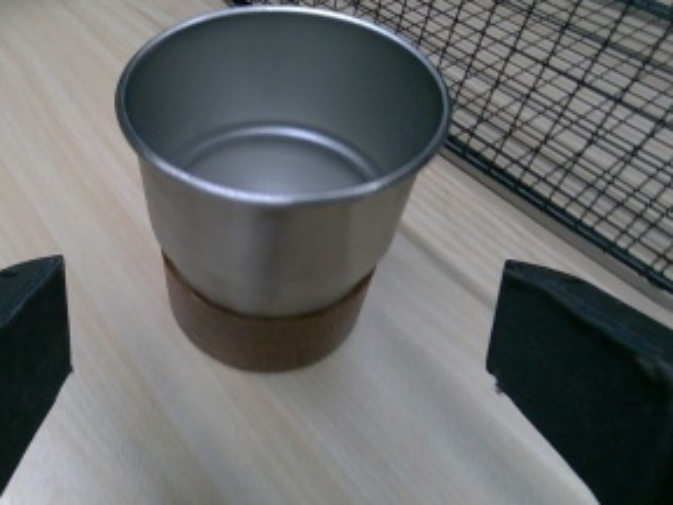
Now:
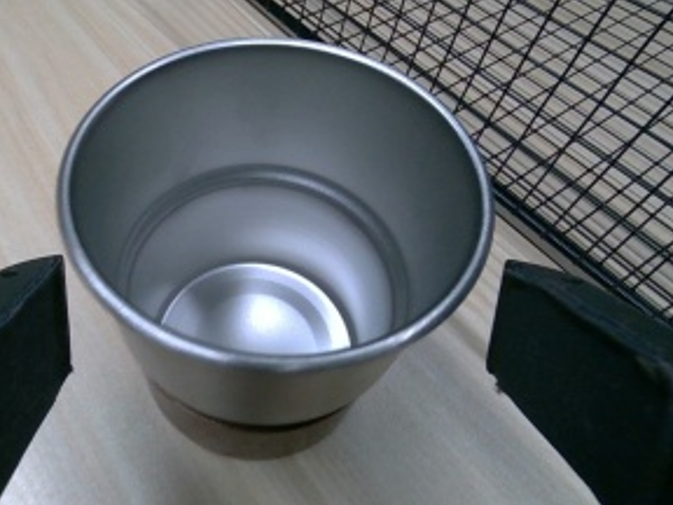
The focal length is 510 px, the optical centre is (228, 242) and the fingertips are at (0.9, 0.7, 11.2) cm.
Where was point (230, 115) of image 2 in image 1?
[241, 75]
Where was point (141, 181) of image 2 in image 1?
[170, 129]
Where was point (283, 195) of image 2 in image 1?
[285, 147]
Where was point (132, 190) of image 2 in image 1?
[162, 132]
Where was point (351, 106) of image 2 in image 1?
[339, 60]
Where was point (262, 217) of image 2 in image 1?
[267, 166]
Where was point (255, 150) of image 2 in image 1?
[261, 108]
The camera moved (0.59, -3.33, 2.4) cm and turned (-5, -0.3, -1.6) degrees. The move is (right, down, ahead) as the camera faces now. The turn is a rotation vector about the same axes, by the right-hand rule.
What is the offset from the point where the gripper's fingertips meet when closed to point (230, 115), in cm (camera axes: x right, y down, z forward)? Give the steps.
Same point in image 1: (241, 75)
Lens distortion: small
Corrected for the turn = (241, 75) rotated by (5, 0.3, 1.6) degrees = (250, 25)
Parallax in y = 25 - 115 = -90 px
Pixels from centre = 25 - 242 = -217 px
Depth = (focal length · move down - pixels from centre · move ahead) / parallax = (510 · (-3.33) - (-217) · 2.4) / (-90) = (-1698.3 - (-520.8)) / (-90) = -1177.5 / (-90) = 13.1 cm
Right of the camera = (x - centre x) · depth / focal length = (230 - 228) · 13.1 / 510 = 0.1 cm
Down from the camera = (y - centre y) · depth / focal length = (115 - 242) · 13.1 / 510 = -3.3 cm
From the fingertips = (right, down, depth) - fingertips = (0.1, -3.3, 13.1) - (0.9, 0.7, 11.2) = (-0.8, -4.0, 1.9) cm
Between the fingers? no
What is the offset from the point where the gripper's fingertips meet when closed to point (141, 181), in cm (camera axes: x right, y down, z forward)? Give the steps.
Same point in image 1: (170, 129)
Lens distortion: small
Corrected for the turn = (170, 129) rotated by (5, 0.3, 1.6) degrees = (175, 80)
Parallax in y = 80 - 181 = -101 px
Pixels from centre = 80 - 242 = -162 px
Depth = (focal length · move down - pixels from centre · move ahead) / parallax = (510 · (-3.33) - (-162) · 2.4) / (-101) = (-1698.3 - (-388.8)) / (-101) = -1309.5 / (-101) = 13.0 cm
Right of the camera = (x - centre x) · depth / focal length = (141 - 228) · 13.0 / 510 = -2.2 cm
Down from the camera = (y - centre y) · depth / focal length = (181 - 242) · 13.0 / 510 = -1.6 cm
From the fingertips = (right, down, depth) - fingertips = (-2.2, -1.6, 13.0) - (0.9, 0.7, 11.2) = (-3.1, -2.3, 1.8) cm
Between the fingers? no
